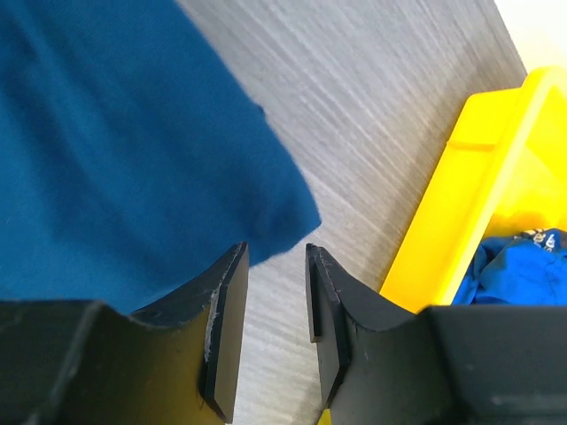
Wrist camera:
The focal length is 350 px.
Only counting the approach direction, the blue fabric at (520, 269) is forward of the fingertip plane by 6.6 centimeters.
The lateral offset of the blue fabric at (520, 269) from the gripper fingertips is 19.8 centimeters to the right.
